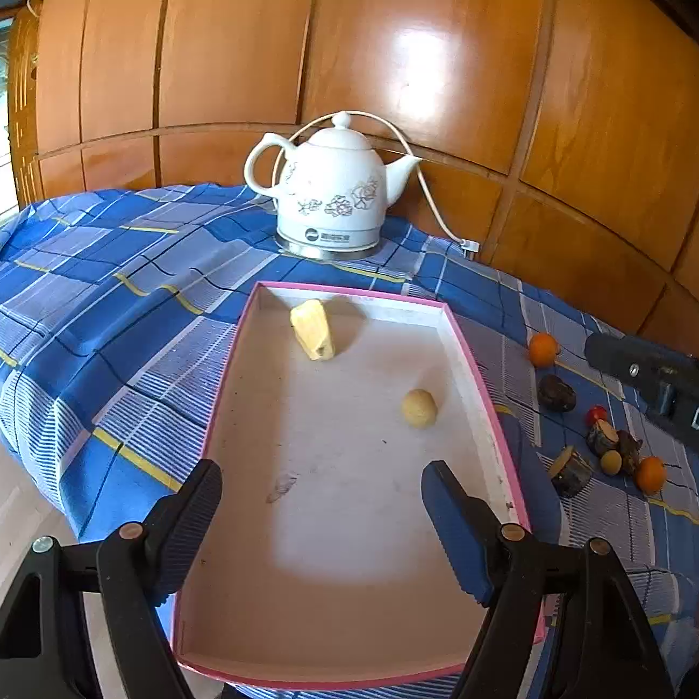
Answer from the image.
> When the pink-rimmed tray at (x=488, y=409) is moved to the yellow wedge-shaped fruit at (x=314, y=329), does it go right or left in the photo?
Left.
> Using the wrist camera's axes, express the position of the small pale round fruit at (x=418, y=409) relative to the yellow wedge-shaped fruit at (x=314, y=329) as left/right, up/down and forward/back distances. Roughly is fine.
Right: 7cm; down: 6cm; back: 4cm.
